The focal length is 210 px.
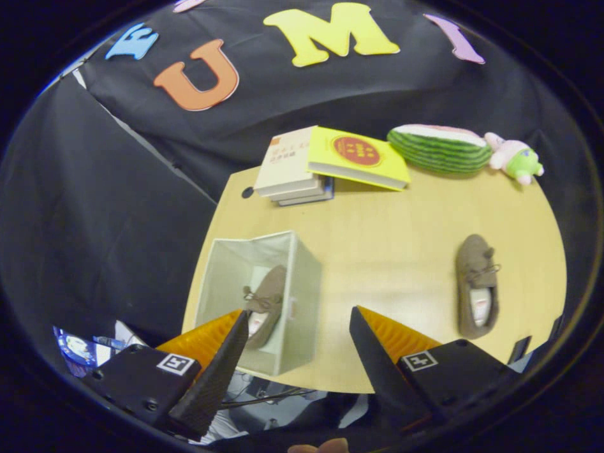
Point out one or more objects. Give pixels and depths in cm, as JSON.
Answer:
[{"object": "watermelon-shaped cushion", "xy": [439, 148], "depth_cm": 38.8}, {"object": "storage box", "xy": [299, 303], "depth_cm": 32.2}, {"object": "yellow book", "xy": [356, 156], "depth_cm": 47.3}]

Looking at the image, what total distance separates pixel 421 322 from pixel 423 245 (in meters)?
0.192

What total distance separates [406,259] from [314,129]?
453 millimetres

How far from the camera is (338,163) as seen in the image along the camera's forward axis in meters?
0.449

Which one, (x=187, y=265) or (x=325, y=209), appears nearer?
(x=325, y=209)

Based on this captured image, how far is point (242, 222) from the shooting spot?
0.654 metres

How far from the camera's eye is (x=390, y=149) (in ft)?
1.705

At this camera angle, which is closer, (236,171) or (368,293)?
(368,293)

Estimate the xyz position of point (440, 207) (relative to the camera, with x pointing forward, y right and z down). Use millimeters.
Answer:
(431, 350, -56)

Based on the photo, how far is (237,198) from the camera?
0.752 metres

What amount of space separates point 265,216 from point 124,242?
2.288 feet

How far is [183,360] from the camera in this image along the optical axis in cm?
6.1

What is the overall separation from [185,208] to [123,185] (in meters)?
0.401

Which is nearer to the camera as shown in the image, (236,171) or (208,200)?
(236,171)

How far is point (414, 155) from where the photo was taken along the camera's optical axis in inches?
18.11

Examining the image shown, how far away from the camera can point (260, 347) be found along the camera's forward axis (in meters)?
0.379

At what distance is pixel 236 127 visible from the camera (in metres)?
0.679

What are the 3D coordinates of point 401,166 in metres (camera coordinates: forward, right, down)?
(0.486, 0.269, -0.184)
